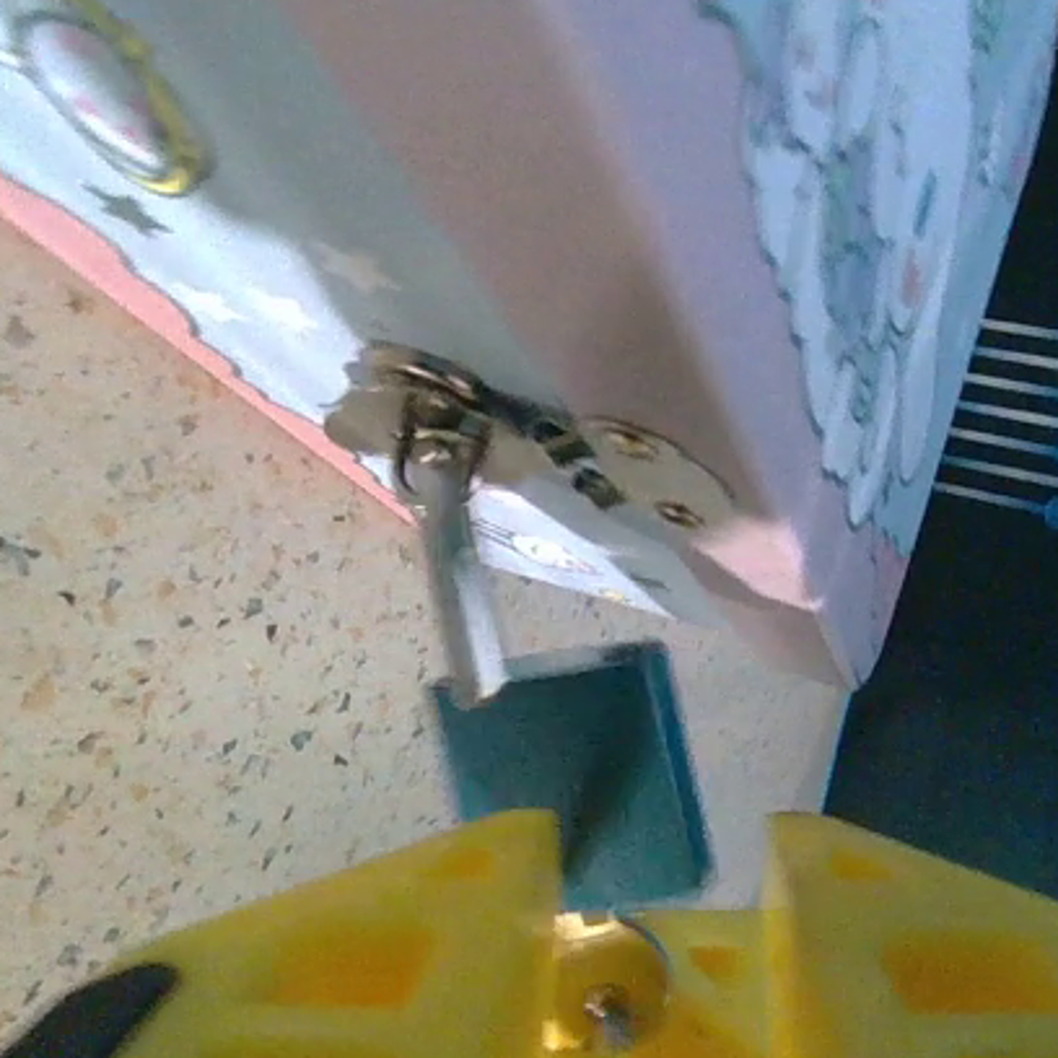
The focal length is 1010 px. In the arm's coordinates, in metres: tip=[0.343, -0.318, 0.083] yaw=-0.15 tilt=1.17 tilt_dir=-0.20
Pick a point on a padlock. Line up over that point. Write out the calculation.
Padlock: pixel (587, 768)
Going straight down, the gripper lands at: (624, 852)
Error right in the picture ≈ 0.002 m
Error up in the picture ≈ 0.006 m
Picture right, in the arm's axes = (cos(yaw), sin(yaw)) = (cos(-0.15), sin(-0.15)) = (0.989, -0.149)
Picture up, in the arm's axes = (-sin(yaw), cos(yaw)) = (0.149, 0.989)
Move = error right · picture right + error up · picture up = 0.002 · (0.989, -0.149) + 0.006 · (0.149, 0.989) = (0.003, 0.006) m
Goal = tip + move = (0.343, -0.318) + (0.003, 0.006) = (0.346, -0.312) m
Distance to move = √(0.003² + 0.006²) = 0.007 m
Lined up to begin with (within 0.02 m)? 0.007 < 0.02, so yes
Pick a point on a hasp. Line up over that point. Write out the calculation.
Hasp: pixel (452, 429)
Going straight down, the gripper lands at: (624, 852)
Error right in the picture ≈ 0.009 m (measured parallel to the ground, though from here the point appears left of the landing spot)
Error up in the picture ≈ 0.036 m
Picture right, in the arm's axes = (cos(yaw), sin(yaw)) = (cos(-0.15), sin(-0.15)) = (0.989, -0.149)
Picture up, in the arm's axes = (-sin(yaw), cos(yaw)) = (0.149, 0.989)
Move = error right · picture right + error up · picture up = 0.009 · (0.989, -0.149) + 0.036 · (0.149, 0.989) = (0.014, 0.034) m
Goal = tip + move = (0.343, -0.318) + (0.014, 0.034) = (0.357, -0.284) m
Distance to move = √(0.014² + 0.034²) = 0.037 m
Lined up to begin with (within 0.02 m)? 0.037 ≥ 0.02, so no
